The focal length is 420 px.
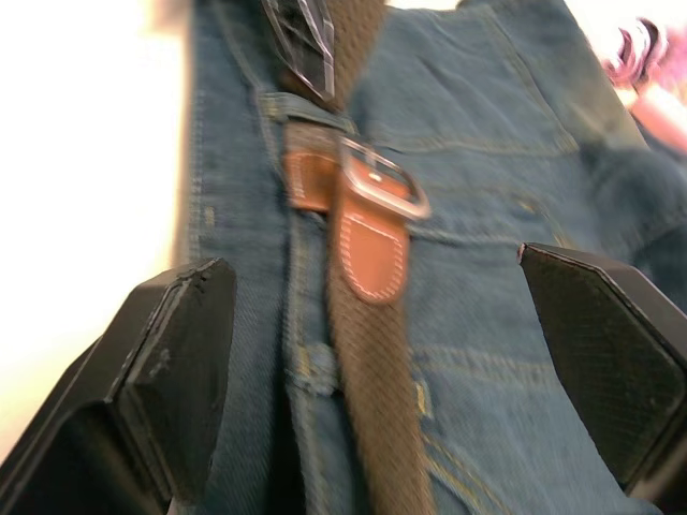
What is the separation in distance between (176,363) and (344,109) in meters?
0.18

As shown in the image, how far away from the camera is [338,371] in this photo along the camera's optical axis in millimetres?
130

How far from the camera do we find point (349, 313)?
0.14m

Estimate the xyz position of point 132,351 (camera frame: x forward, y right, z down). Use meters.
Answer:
(0.060, -0.030, 0.014)

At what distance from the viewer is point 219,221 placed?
0.15 m

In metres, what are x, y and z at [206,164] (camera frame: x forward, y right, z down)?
(0.167, -0.054, -0.035)

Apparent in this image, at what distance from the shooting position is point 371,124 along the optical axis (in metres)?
0.23

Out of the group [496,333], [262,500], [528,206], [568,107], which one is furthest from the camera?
[568,107]

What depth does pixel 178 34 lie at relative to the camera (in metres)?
0.22

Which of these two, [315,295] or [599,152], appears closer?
[315,295]

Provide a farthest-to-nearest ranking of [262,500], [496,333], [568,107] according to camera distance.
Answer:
1. [568,107]
2. [496,333]
3. [262,500]

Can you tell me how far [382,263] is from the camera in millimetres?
157

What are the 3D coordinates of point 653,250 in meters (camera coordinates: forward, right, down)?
(0.244, 0.183, -0.002)

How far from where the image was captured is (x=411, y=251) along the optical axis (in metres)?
0.18

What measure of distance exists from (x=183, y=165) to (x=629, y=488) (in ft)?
0.54

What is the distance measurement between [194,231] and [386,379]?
0.273 feet

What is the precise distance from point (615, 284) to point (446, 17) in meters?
0.33

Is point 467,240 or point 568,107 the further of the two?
point 568,107

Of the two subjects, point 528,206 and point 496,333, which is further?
point 528,206

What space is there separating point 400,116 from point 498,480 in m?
0.20

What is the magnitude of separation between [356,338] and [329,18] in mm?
142

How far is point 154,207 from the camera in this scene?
165mm

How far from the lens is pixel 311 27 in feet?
0.59
